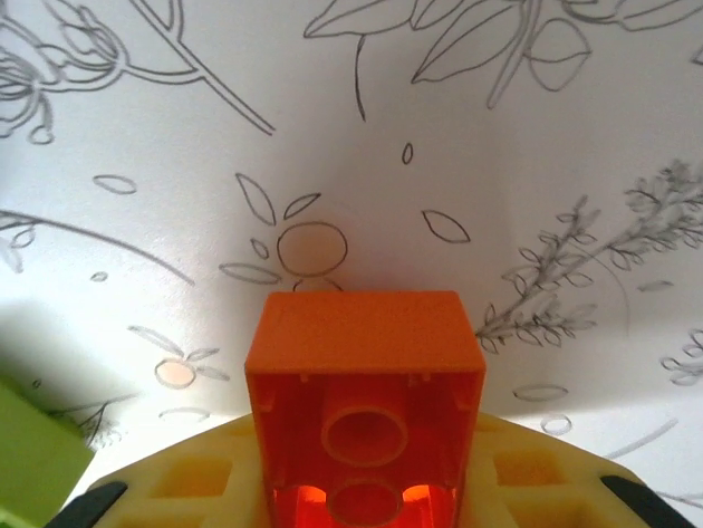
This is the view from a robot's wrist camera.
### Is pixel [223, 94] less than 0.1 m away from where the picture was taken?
Yes.

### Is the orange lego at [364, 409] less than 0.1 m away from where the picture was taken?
Yes.

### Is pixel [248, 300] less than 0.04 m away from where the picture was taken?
No.

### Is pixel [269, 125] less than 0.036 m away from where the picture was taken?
No.

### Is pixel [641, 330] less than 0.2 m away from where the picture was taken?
Yes.

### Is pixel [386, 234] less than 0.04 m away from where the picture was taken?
No.

